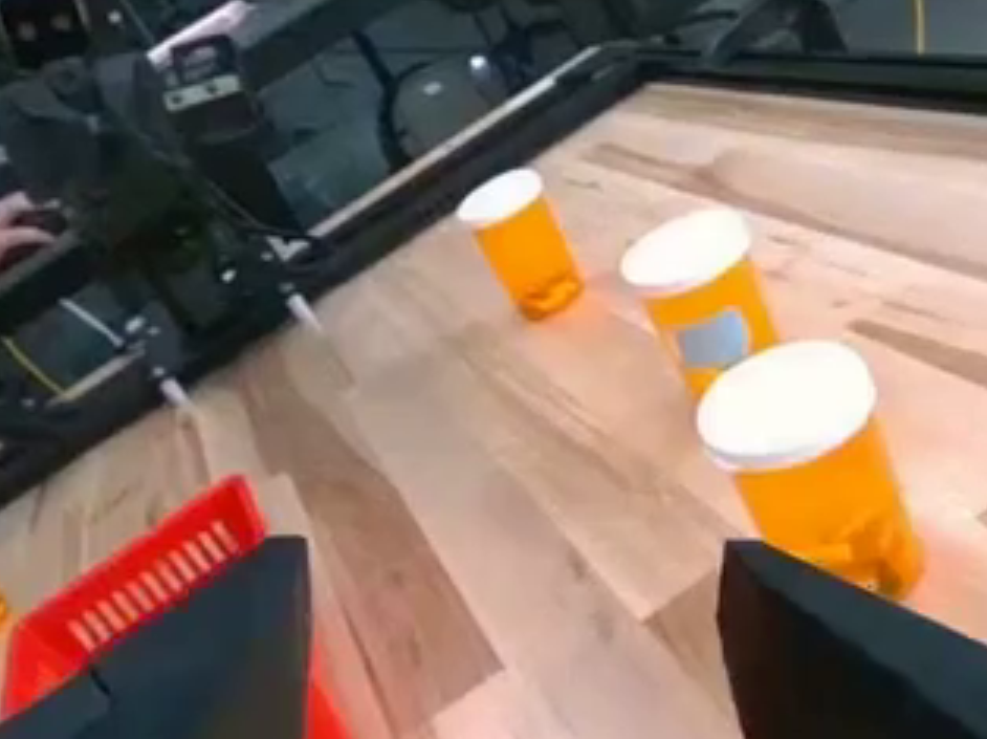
- foreground pick, the white cap @ <787, 404> vs the red basket: the white cap
- straight-line distance the white cap @ <787, 404> to the red basket @ <209, 536>: 25 cm
- grip width for the white cap @ <787, 404>: 4 cm
